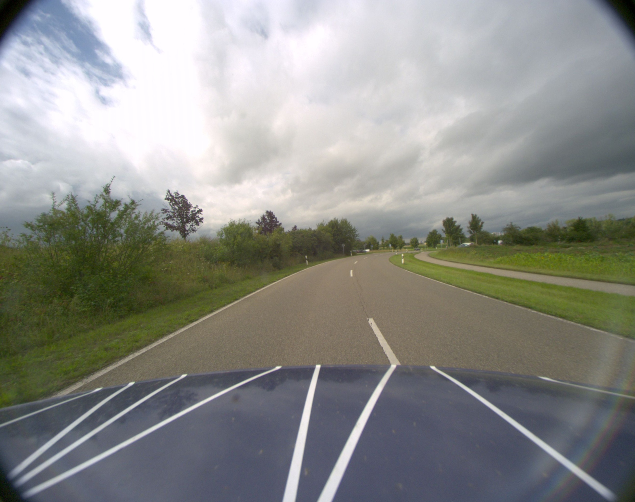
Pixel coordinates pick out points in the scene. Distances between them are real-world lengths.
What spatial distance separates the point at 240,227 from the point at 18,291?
1079cm

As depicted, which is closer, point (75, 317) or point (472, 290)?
point (75, 317)

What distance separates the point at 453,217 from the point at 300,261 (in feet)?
121

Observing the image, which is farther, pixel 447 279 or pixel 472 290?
pixel 447 279

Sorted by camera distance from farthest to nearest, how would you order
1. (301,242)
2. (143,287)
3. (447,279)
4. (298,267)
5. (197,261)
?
(301,242) → (298,267) → (197,261) → (447,279) → (143,287)

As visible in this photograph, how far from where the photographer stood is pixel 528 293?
313 inches

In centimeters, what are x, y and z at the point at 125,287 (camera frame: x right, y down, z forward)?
(-598, 106, 690)

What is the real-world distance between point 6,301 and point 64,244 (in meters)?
1.64

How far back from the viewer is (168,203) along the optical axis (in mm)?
17904

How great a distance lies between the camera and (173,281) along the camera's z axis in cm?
880

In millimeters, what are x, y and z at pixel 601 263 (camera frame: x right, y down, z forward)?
(16206, 567, 12771)

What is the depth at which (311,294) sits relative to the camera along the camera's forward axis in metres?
8.57

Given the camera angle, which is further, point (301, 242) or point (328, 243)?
point (328, 243)

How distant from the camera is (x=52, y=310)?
5108 millimetres

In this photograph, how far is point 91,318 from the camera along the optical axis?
5.39m

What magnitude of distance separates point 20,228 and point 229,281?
7173mm

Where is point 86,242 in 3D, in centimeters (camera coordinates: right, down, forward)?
(-607, -30, 583)

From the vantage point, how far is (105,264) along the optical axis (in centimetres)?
673

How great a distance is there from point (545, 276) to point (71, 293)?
19.5m

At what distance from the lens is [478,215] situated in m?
49.1

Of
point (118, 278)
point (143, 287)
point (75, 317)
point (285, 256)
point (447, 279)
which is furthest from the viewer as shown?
point (285, 256)

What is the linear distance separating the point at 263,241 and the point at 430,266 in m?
14.5

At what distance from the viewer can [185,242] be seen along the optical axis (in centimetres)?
1536
